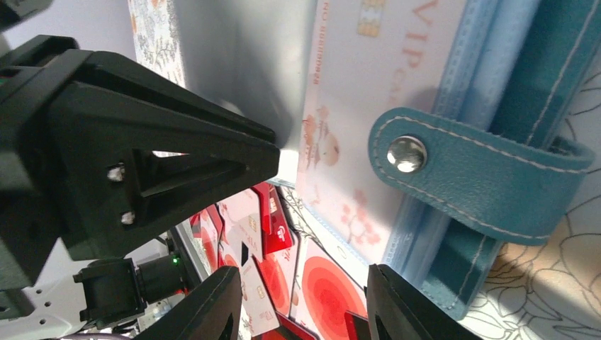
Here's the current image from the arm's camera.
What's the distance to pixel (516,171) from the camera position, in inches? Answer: 2.4 inches.
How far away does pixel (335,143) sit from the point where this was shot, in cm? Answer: 10.8 centimeters.
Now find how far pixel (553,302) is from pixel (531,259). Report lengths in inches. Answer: 0.4 inches.
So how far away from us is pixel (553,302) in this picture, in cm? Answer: 7.5 centimeters.
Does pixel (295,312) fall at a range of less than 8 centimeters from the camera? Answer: No.
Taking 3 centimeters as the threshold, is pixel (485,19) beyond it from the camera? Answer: Yes.
